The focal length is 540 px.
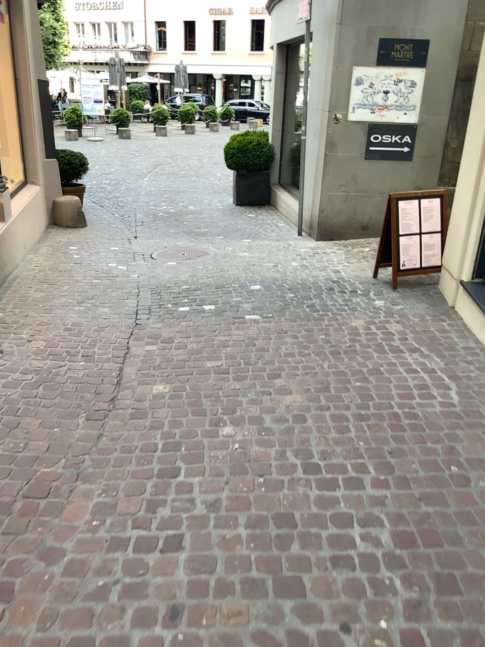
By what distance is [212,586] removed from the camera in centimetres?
178

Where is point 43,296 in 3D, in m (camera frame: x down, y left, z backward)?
(-0.18, 1.71, -4.64)

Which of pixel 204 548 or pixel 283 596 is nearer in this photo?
pixel 283 596

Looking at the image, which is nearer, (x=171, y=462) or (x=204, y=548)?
(x=204, y=548)

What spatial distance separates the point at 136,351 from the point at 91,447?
116cm

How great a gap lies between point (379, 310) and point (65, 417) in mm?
2620

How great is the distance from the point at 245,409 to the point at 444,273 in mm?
2703

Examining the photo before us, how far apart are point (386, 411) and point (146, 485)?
131 cm

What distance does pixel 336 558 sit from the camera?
1.90m

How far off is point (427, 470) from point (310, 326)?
183cm

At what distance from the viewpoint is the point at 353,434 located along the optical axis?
104 inches

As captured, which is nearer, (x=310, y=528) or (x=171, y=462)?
(x=310, y=528)

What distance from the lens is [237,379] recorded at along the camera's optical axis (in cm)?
325

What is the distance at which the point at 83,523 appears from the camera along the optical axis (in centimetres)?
207

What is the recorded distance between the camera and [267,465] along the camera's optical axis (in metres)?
2.43

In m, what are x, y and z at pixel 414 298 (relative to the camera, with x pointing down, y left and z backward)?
(-0.16, -1.50, -4.66)

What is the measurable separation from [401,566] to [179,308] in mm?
2966

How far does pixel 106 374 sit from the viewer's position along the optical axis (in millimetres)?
3309

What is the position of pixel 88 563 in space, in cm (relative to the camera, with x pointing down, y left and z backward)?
(87, 54, -189)

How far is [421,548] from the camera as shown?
1.94m

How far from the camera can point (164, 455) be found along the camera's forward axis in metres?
2.51

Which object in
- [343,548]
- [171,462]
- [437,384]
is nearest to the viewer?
[343,548]

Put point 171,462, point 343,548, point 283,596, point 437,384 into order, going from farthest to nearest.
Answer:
point 437,384 → point 171,462 → point 343,548 → point 283,596
